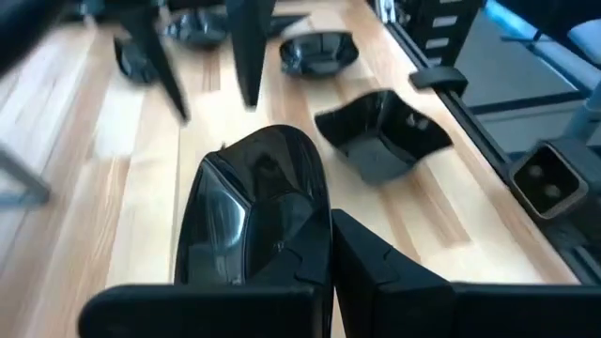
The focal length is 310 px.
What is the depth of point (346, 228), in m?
0.088
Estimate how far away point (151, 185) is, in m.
0.263
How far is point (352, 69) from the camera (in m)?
0.362
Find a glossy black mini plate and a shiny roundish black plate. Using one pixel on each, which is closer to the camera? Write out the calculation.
Glossy black mini plate: pixel (382, 134), depth: about 29.1 cm
Shiny roundish black plate: pixel (315, 53), depth: about 34.5 cm
Depths: 29.1 < 34.5
Answer: glossy black mini plate
